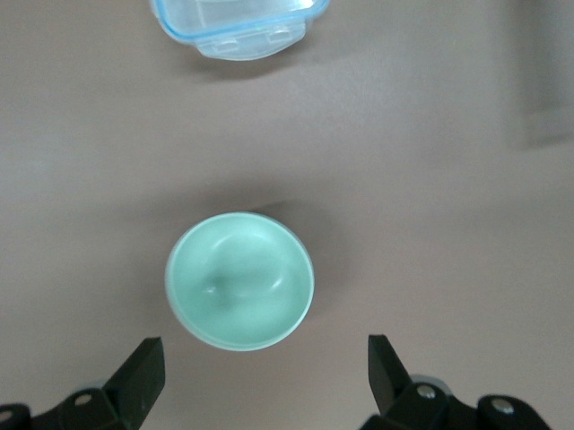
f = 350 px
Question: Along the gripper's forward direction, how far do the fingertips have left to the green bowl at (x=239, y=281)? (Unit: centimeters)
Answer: 19.2 centimeters

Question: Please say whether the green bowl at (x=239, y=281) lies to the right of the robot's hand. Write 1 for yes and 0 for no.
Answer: 0

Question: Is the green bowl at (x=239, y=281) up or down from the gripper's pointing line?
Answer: down

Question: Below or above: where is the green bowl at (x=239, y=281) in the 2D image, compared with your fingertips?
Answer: above

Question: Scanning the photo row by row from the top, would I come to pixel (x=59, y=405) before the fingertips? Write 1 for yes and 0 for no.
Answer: 0

